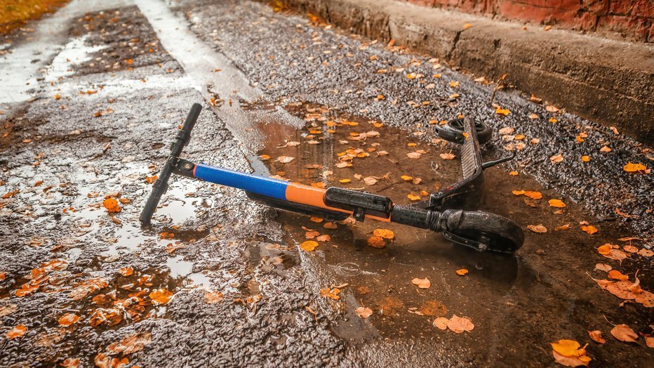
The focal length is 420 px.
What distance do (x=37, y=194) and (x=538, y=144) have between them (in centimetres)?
401

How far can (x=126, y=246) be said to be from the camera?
258 cm

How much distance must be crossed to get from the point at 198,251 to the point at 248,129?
6.26ft

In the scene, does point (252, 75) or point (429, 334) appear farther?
point (252, 75)

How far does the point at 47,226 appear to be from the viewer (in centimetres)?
281

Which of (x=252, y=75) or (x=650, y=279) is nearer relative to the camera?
(x=650, y=279)

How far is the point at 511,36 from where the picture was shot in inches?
178

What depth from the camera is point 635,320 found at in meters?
1.94

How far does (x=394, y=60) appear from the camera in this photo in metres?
5.78

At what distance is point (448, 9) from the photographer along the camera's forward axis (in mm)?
6016

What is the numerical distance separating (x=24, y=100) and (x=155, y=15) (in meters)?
6.18

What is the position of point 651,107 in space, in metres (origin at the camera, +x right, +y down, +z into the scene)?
(2.51, -0.59, 3.24)

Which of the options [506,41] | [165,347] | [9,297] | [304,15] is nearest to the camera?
[165,347]

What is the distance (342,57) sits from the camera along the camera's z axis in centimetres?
612

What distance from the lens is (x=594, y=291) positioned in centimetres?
211

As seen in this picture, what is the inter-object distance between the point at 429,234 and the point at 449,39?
3.58 m

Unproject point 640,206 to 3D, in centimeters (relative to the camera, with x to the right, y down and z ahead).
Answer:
(201, 15, 270)

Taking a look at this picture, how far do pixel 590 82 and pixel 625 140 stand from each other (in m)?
0.62

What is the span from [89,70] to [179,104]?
2.51m

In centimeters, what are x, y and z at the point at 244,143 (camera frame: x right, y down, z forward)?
(-76, -37, 386)

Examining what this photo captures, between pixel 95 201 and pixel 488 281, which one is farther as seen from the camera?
pixel 95 201

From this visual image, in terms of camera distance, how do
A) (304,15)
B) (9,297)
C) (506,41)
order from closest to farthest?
(9,297) < (506,41) < (304,15)

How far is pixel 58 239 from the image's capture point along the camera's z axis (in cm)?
267
